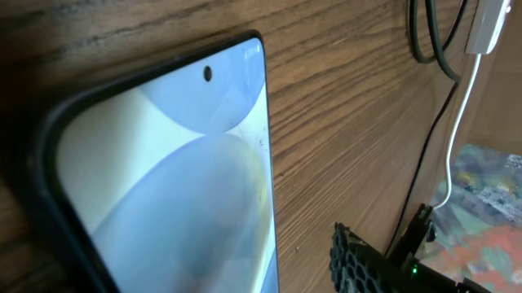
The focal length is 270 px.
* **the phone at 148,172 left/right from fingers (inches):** 1.1 to the left
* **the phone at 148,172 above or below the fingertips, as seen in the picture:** above
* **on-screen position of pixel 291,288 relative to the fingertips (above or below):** below
